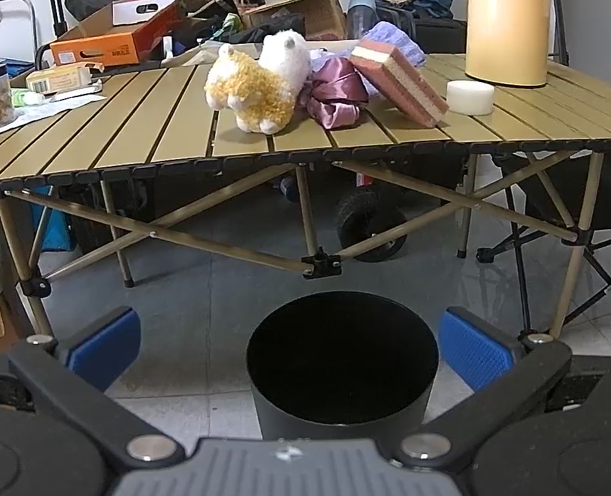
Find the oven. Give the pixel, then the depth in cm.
no oven in this image
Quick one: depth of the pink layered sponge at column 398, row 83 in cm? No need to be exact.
44 centimetres
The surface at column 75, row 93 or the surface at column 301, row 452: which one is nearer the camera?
the surface at column 301, row 452
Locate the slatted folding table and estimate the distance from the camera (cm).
column 143, row 147, 47 centimetres
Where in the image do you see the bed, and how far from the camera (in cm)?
not found
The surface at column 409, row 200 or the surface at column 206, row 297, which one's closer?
the surface at column 206, row 297
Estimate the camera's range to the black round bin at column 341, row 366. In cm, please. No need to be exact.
67 centimetres
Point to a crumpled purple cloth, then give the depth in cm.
column 334, row 91, 47 centimetres
